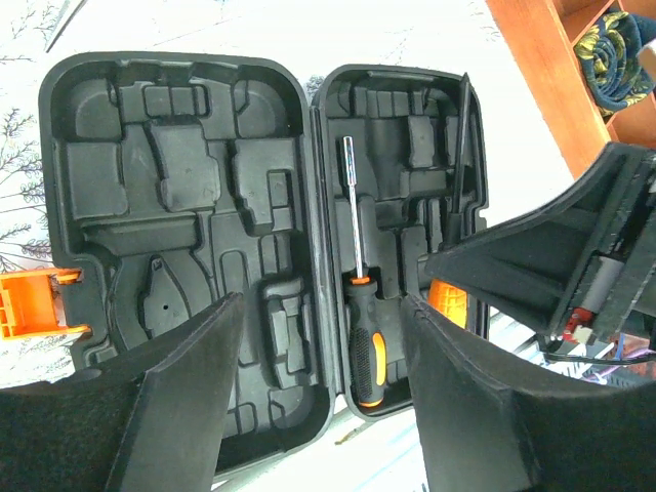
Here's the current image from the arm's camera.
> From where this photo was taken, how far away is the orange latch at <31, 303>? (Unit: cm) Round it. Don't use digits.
twenty-one centimetres
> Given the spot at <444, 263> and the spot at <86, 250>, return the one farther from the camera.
the spot at <444, 263>
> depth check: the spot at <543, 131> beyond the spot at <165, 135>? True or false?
true
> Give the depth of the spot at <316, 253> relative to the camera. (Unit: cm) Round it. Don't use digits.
twenty-six centimetres
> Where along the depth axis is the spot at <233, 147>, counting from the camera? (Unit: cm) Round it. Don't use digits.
twenty-four centimetres
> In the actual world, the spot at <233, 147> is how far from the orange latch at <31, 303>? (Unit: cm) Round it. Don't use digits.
fourteen centimetres
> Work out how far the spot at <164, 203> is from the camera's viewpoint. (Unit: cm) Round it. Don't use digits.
twenty-two centimetres
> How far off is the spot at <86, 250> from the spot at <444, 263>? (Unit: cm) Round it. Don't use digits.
twenty centimetres
